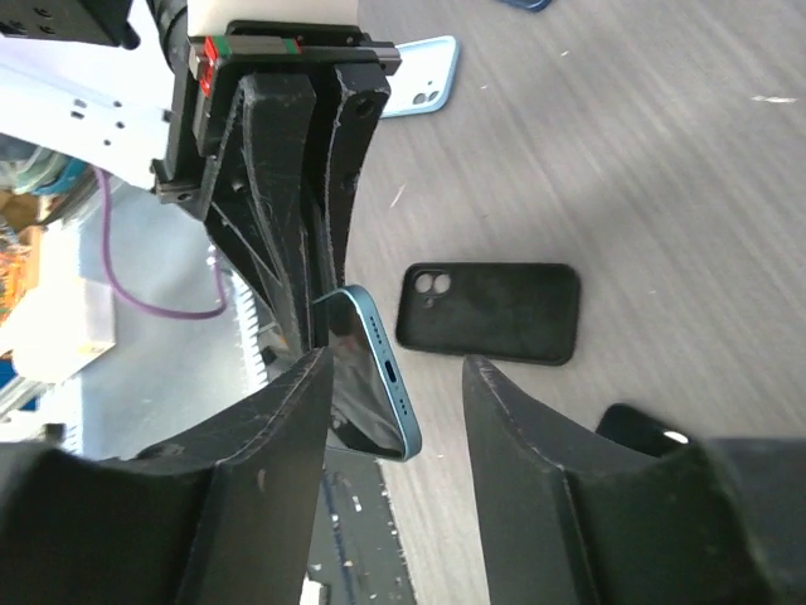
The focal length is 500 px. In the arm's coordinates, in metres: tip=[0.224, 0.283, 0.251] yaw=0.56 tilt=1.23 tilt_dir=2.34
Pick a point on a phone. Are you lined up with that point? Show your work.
Phone: pixel (372, 380)
Where the gripper would land if lowered vertically: (572, 415)
Offset right in the picture ≈ -0.029 m
Offset up in the picture ≈ 0.001 m
Picture right, in the arm's axes = (cos(yaw), sin(yaw)) = (cos(0.56), sin(0.56)) = (0.847, 0.531)
Picture up, in the arm's axes = (-sin(yaw), cos(yaw)) = (-0.531, 0.847)
Move = offset right × picture right + offset up × picture up = -0.029 × (0.847, 0.531) + 0.001 × (-0.531, 0.847) = (-0.025, -0.015) m
Goal = tip + move = (0.224, 0.283) + (-0.025, -0.015) = (0.199, 0.268) m
Distance to move = √((-0.025)² + (-0.015)²) = 0.029 m
Lined up (within 0.02 m)? 0.029 ≥ 0.02, so no
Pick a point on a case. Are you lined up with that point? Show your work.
Case: pixel (491, 314)
Where the gripper would land if lowered vertically: (572, 415)
Offset right in the picture ≈ -0.054 m
Offset up in the picture ≈ 0.080 m
Picture right, in the arm's axes = (cos(yaw), sin(yaw)) = (cos(0.56), sin(0.56)) = (0.847, 0.531)
Picture up, in the arm's axes = (-sin(yaw), cos(yaw)) = (-0.531, 0.847)
Move = offset right × picture right + offset up × picture up = -0.054 × (0.847, 0.531) + 0.080 × (-0.531, 0.847) = (-0.088, 0.039) m
Goal = tip + move = (0.224, 0.283) + (-0.088, 0.039) = (0.136, 0.322) m
Distance to move = √((-0.088)² + 0.039²) = 0.096 m
Lined up (within 0.02 m)? 0.096 ≥ 0.02, so no
